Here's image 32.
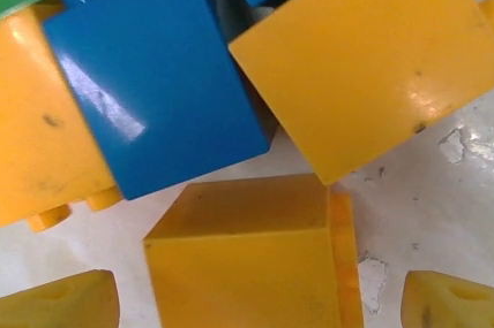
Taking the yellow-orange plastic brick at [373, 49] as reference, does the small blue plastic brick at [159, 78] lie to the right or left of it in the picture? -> Left.
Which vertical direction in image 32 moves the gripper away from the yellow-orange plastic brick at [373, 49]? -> Down.
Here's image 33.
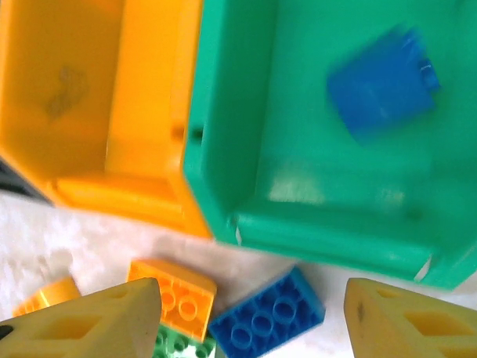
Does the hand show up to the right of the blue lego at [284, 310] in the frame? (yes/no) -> No.
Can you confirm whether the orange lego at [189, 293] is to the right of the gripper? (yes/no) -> No.
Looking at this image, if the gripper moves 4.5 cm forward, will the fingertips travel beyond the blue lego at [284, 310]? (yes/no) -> No.
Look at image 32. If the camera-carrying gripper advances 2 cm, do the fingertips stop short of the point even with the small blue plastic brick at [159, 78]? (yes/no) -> No.
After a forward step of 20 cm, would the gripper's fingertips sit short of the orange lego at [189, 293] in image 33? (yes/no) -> No.
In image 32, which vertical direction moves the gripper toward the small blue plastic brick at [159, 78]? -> Up.
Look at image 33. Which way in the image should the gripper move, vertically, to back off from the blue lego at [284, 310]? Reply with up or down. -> Up.
